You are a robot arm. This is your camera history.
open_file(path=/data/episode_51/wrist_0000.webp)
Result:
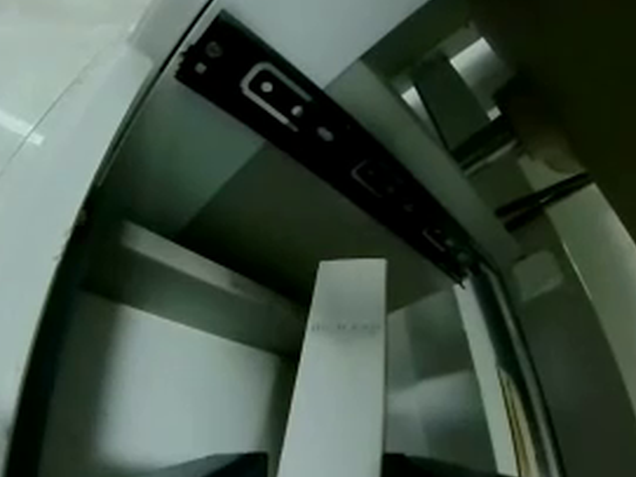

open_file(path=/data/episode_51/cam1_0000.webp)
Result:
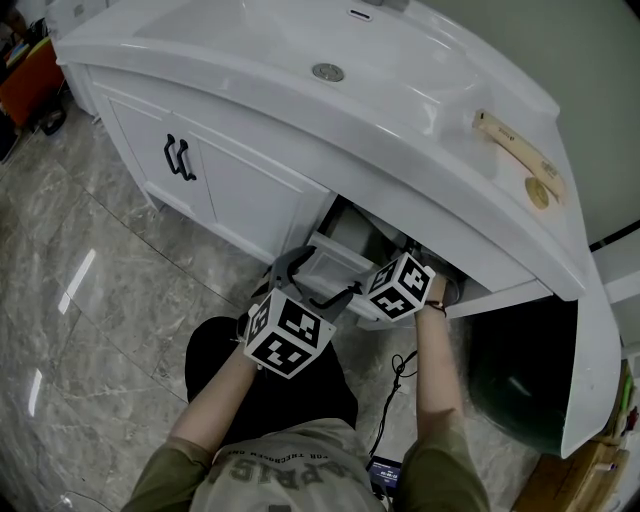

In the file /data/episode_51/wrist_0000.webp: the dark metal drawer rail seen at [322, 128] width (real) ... 3 centimeters
